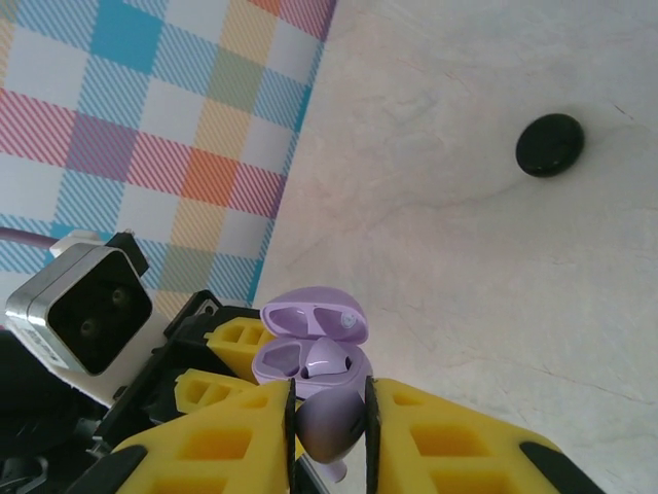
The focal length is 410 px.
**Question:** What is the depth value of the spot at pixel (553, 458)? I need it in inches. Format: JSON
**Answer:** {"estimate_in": 2.3}

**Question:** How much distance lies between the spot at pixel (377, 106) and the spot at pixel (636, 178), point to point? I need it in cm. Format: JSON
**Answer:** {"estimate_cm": 33.2}

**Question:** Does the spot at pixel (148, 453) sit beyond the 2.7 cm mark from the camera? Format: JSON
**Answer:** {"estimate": true}

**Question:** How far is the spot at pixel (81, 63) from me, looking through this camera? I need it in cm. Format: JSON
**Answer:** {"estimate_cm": 59.2}

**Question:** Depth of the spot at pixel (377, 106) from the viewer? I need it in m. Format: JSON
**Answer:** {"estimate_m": 0.534}

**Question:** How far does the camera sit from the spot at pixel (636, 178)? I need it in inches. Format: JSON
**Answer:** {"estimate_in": 10.5}

